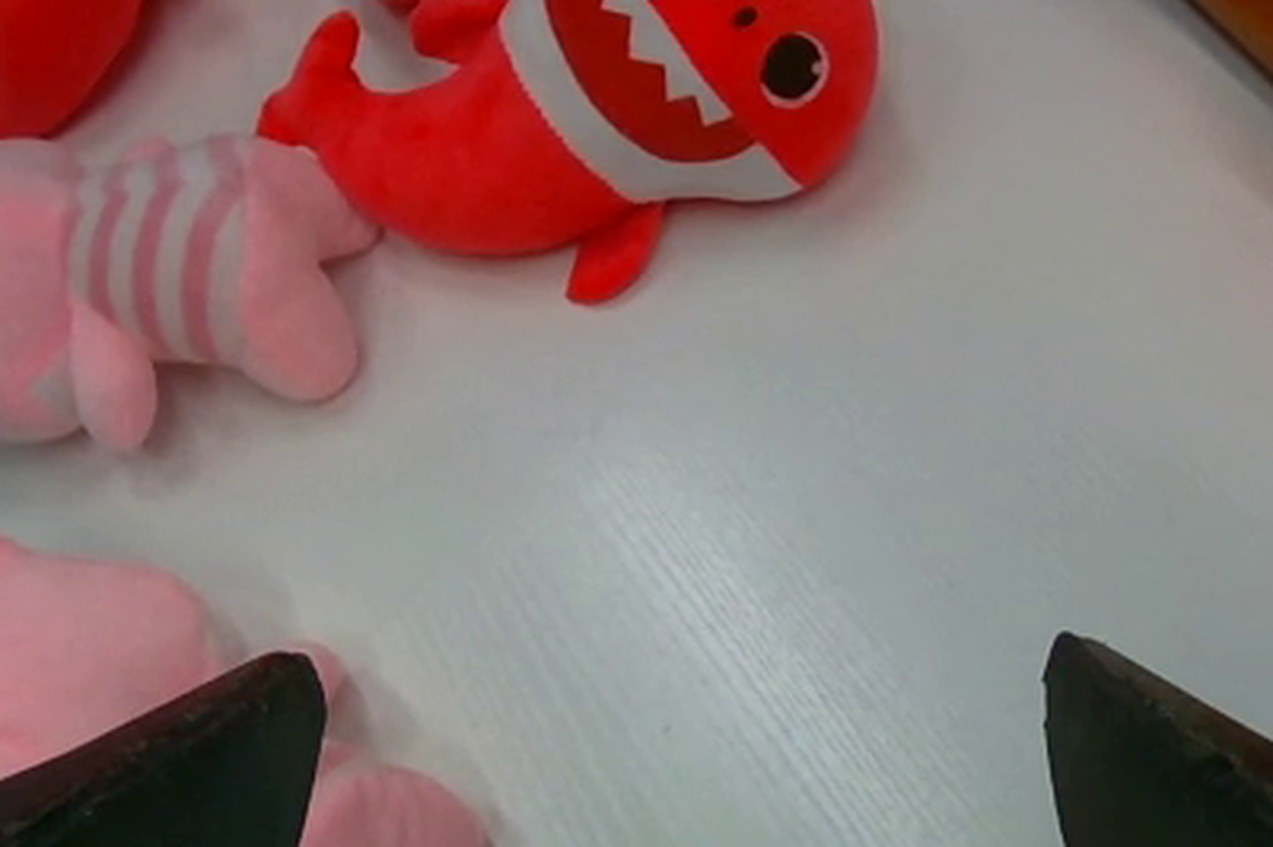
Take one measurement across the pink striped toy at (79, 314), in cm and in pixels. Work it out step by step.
True span ~ 9.1 cm
Opposite edges: (77, 162), (81, 427)
Span in pixels = sqrt((81 - 77)**2 + (427 - 162)**2) = 265 px
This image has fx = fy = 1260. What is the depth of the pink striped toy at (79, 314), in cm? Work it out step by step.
Depth = focal length * true span / span in pixels = 1260 * 9.1 / 265 = 43.3 cm
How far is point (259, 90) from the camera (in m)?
0.538
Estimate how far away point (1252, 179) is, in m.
0.421
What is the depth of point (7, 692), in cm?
32.7
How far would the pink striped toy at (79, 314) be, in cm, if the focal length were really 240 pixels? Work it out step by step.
Depth = focal length * true span / span in pixels = 240 * 9.1 / 265 = 8.2 cm
